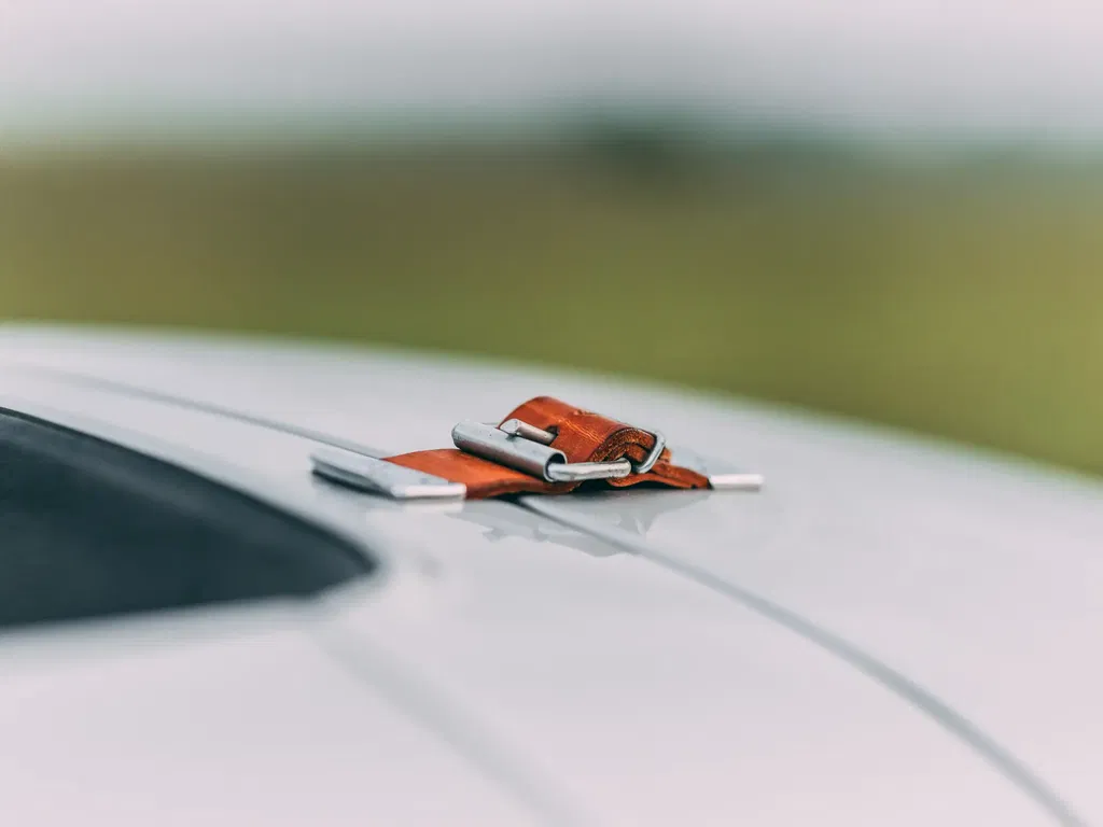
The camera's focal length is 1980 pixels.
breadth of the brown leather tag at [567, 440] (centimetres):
3.6
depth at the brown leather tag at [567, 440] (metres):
0.749
